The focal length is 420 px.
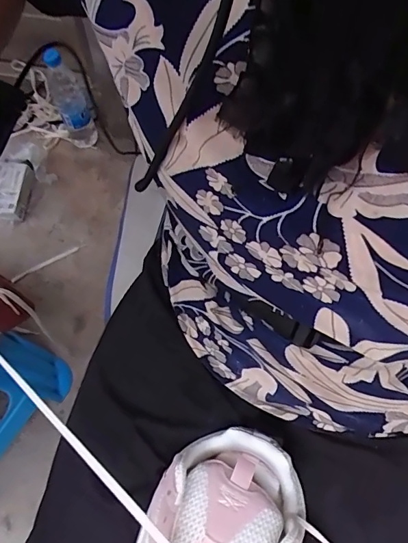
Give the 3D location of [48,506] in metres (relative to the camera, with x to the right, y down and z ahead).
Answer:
(-0.138, 0.208, 0.369)

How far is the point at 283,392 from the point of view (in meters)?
0.319

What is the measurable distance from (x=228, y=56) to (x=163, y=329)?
0.825ft

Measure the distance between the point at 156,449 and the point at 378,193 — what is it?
0.275m

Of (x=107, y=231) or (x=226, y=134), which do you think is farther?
(x=107, y=231)

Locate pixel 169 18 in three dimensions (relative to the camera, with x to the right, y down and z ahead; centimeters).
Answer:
(-1.8, -13.5, 22.3)

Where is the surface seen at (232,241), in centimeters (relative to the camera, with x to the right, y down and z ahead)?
(1.8, -1.9, 25.9)

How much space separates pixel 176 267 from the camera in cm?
35.3

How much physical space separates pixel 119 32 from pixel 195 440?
31.7cm

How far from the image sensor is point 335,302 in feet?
0.783

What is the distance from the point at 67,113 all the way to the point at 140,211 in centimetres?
50.7

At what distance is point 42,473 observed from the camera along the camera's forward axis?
0.729 m

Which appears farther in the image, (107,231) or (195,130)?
(107,231)

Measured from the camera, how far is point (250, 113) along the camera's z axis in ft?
0.723

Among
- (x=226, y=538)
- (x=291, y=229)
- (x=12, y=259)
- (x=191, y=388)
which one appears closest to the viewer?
(x=291, y=229)

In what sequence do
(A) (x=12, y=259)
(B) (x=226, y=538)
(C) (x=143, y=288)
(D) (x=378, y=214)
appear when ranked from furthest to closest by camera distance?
(A) (x=12, y=259), (C) (x=143, y=288), (B) (x=226, y=538), (D) (x=378, y=214)

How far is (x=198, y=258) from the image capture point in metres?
0.323

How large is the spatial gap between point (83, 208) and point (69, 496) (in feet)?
2.228

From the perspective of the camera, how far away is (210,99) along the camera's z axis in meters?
0.228

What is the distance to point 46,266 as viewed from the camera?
2.869ft

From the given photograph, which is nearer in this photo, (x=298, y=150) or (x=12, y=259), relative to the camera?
(x=298, y=150)

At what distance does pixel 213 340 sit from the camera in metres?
0.331

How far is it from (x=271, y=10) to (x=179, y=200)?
12.0 centimetres
